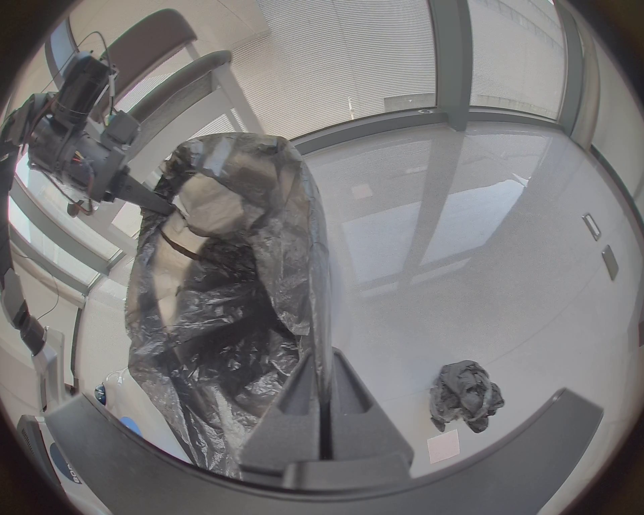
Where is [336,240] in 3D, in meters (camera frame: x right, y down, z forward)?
(0.038, -0.045, 0.453)

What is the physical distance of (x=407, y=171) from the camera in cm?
50.1

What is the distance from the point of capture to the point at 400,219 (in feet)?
1.391

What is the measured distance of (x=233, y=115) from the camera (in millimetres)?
563

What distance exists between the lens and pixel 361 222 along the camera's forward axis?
456 mm

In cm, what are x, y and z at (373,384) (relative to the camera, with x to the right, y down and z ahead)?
(9.9, 24.2, 27.6)

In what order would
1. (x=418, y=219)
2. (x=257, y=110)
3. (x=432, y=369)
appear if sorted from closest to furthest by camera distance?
(x=432, y=369) < (x=418, y=219) < (x=257, y=110)

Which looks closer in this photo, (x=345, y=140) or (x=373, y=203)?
(x=373, y=203)

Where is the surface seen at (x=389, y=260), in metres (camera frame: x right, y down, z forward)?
(0.157, 0.007, 0.381)

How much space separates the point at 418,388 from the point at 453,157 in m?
0.716

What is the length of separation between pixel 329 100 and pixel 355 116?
14.5 centimetres

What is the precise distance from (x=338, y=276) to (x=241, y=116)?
2.570ft

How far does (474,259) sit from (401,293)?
0.198 meters

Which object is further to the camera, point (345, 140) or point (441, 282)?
point (345, 140)

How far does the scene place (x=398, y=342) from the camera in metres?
0.299

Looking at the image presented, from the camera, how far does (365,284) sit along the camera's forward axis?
0.375m

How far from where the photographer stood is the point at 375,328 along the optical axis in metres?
0.326

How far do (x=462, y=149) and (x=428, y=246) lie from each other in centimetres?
51.1

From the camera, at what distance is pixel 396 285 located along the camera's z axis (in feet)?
1.155

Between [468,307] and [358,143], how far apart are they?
722 mm

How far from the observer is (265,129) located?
0.658 meters

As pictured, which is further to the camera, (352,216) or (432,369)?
(352,216)

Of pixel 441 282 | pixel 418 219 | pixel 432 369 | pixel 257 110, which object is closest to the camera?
pixel 432 369
